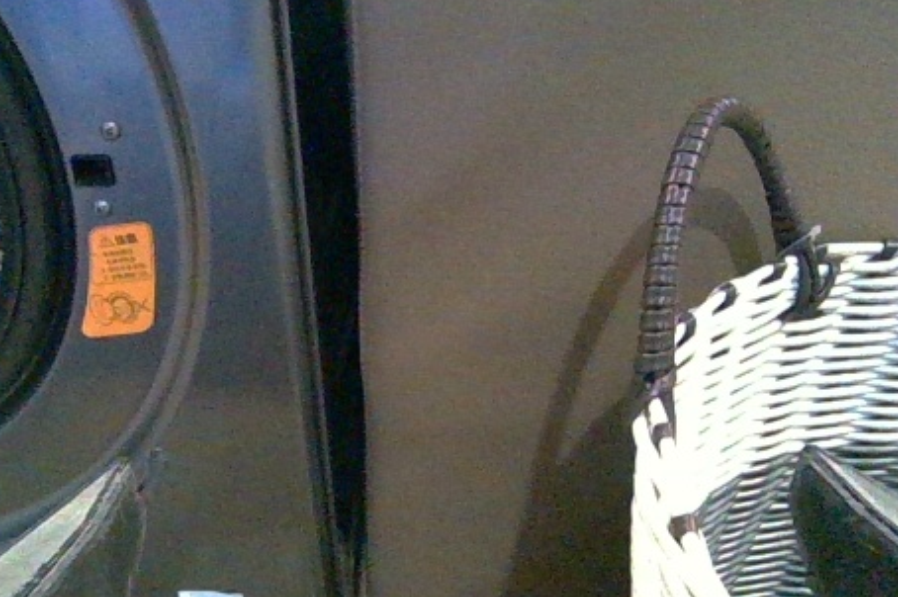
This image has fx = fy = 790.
**What is the depth gap between the gripper fingertips and the white woven basket at (875,384), along the approach direction only?**
240 millimetres

**The gripper needs to line up with the white woven basket at (875,384); what side-to-side move does that take?**
right: 236 millimetres

